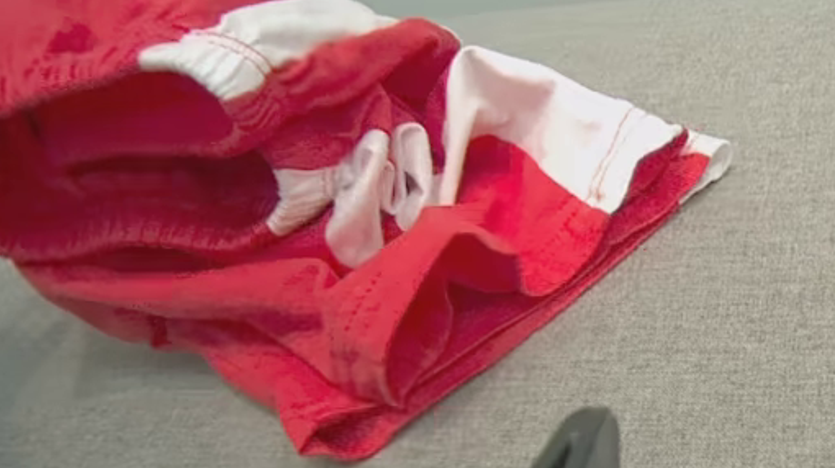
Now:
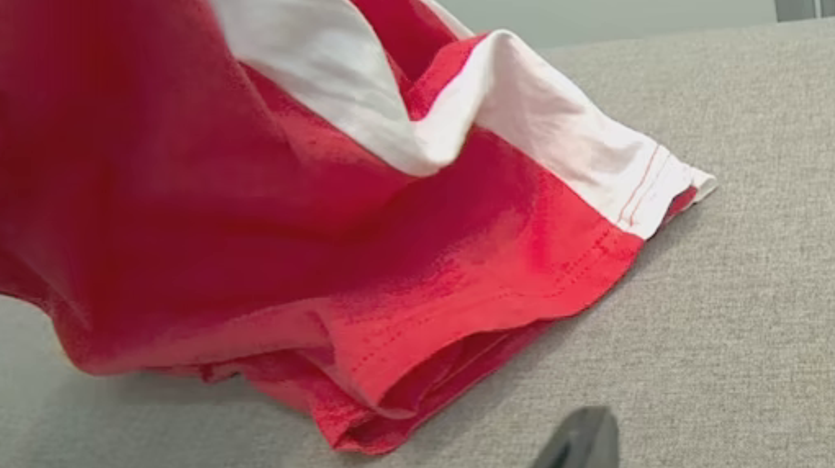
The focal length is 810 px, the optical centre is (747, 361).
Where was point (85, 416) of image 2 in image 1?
[41, 404]
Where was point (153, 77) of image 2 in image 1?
moved
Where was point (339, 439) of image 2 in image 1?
[307, 442]
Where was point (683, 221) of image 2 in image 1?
[699, 204]
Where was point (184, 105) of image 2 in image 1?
moved
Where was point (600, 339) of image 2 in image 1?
[604, 337]
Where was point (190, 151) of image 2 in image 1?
moved
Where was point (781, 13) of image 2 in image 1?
out of view
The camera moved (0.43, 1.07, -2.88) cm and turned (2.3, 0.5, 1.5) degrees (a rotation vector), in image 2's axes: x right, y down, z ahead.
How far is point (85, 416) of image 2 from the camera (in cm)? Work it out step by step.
In image 1: (41, 404)
Lens distortion: too large to triangulate
Depth: about 28.5 cm
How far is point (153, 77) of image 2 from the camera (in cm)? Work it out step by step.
In image 1: it moved, so can't triangulate
Depth: about 19.4 cm
